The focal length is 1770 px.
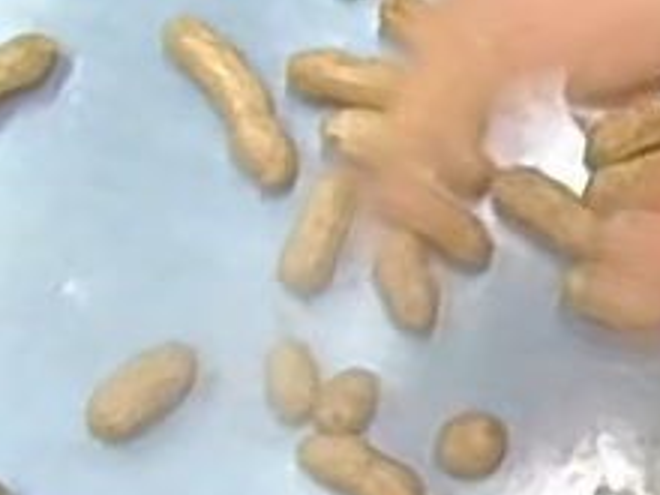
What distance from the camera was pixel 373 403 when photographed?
44.0 centimetres

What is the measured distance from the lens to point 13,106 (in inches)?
19.09

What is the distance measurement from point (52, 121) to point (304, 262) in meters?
0.08

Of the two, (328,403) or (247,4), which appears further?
(247,4)

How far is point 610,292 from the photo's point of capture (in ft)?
1.46

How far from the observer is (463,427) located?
433 mm

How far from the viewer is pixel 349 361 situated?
453 millimetres

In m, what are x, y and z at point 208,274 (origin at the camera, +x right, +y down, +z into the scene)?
(-0.031, 0.007, 0.467)

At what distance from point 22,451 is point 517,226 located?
13.7cm

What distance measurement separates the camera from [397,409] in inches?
17.65

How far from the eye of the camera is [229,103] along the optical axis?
0.47m

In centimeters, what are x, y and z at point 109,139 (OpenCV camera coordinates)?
(-5.8, -2.9, 48.0)

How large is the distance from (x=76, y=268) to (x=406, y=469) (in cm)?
10.5

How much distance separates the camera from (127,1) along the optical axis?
48.8cm

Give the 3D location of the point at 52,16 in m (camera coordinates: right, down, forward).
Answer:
(-0.075, -0.063, 0.489)

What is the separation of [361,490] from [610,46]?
0.562 feet

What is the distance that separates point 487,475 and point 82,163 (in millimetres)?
137

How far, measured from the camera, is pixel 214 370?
0.46 meters

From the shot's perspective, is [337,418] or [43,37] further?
[43,37]

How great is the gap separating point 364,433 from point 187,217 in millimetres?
76
